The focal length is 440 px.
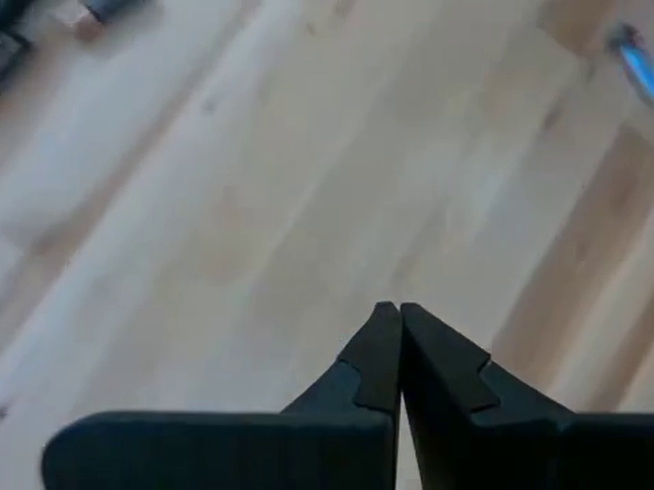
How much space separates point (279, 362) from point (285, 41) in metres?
0.18

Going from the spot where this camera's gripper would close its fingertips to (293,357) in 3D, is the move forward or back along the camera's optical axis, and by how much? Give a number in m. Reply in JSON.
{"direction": "forward", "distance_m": 0.140}

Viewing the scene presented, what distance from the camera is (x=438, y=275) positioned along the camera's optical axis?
252mm

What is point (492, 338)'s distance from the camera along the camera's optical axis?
0.25m

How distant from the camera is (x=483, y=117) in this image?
259 millimetres

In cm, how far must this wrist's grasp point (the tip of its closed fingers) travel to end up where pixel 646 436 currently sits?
7.6

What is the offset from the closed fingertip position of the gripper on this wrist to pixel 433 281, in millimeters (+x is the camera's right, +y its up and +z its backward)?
(43, -1, -144)

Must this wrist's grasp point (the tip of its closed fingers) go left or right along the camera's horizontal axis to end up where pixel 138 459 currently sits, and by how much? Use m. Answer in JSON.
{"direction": "left", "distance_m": 0.034}

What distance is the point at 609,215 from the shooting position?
25.5 centimetres

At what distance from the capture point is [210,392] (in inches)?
9.71

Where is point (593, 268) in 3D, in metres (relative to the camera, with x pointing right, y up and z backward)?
(0.161, -0.014, -0.253)

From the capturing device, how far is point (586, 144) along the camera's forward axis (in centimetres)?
25.8

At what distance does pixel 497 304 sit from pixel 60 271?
0.24 m

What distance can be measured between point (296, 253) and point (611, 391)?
0.20 m

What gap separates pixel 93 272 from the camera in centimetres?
25.0

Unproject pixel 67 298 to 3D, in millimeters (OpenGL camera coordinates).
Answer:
(-140, -29, -249)

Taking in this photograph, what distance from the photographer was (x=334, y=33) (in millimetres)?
261

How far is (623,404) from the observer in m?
0.25

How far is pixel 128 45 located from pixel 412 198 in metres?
0.18

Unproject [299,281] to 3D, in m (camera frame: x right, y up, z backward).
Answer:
(-0.015, -0.020, -0.251)

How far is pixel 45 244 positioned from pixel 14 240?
0.02 metres

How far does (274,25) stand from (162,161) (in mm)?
102
